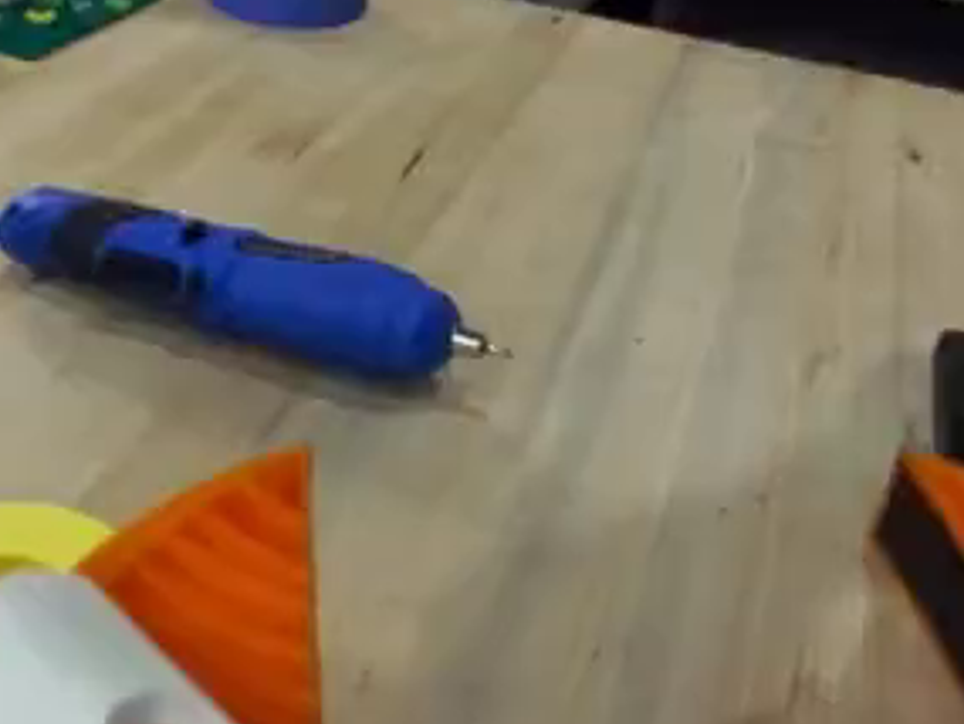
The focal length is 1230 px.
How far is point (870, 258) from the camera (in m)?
0.642
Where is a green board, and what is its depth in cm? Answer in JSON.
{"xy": [62, 5], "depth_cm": 83.4}
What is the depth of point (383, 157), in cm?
69.1
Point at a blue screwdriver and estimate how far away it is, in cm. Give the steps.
Pixel: (326, 306)
Endpoints: (238, 338), (264, 239)
Size in the image = √((264 - 238)² + (338 - 239)²) = 102 px
True size ≈ 4.1 cm
Depth = focal length · true size / size in the image = 1230 · 4.1 / 102 = 49.4 cm
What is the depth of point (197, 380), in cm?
49.8
